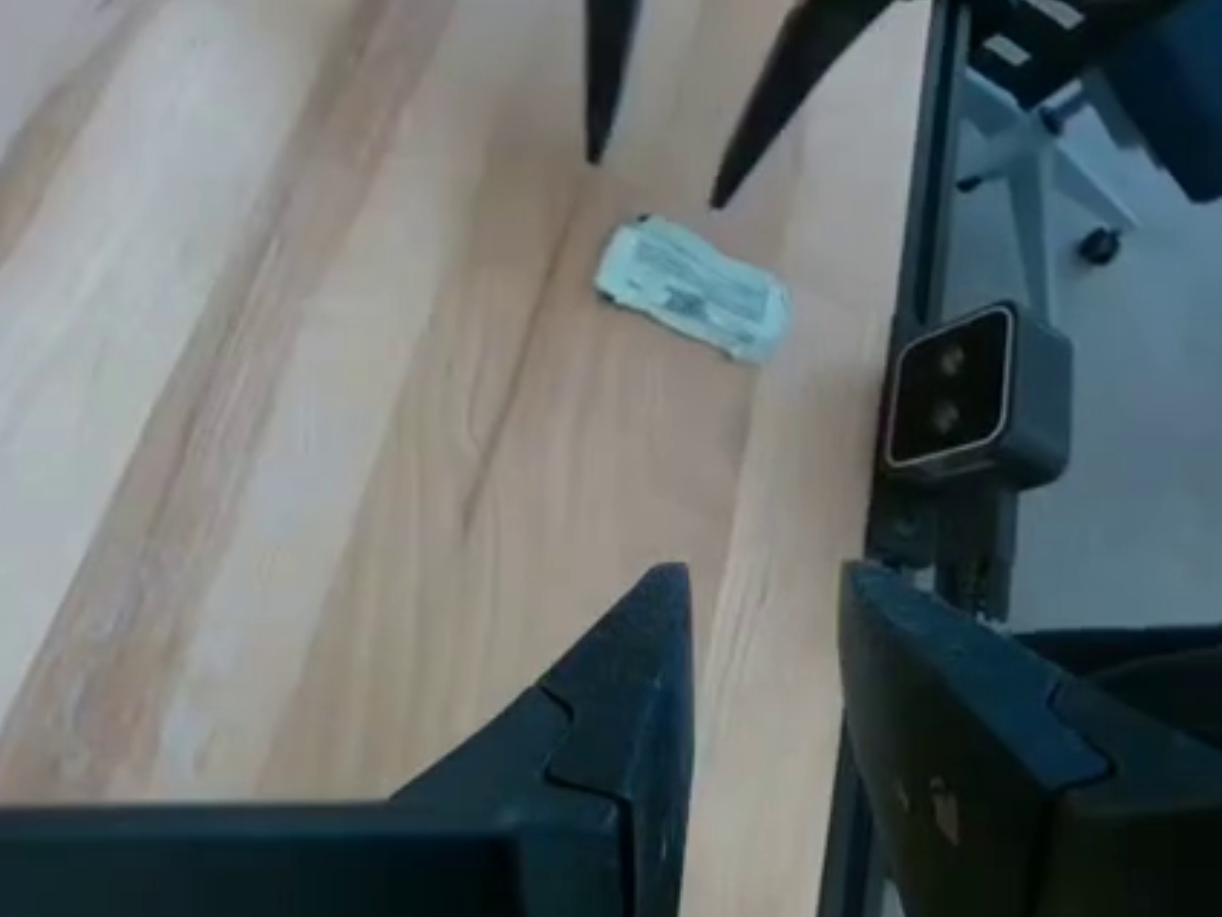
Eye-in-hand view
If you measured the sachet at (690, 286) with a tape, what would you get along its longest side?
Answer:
5.7 cm
